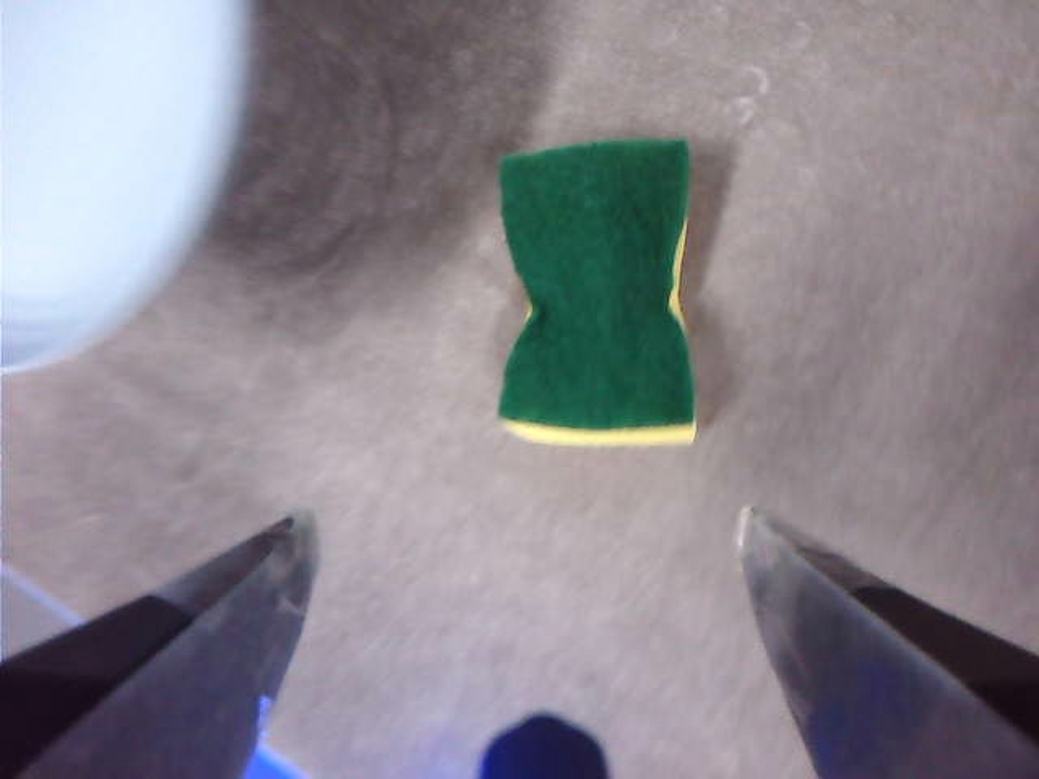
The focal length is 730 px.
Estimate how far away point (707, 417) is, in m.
0.268
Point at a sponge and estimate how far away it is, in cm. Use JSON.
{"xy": [593, 211], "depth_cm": 25.0}
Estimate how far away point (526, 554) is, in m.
0.278
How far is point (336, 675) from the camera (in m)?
0.291
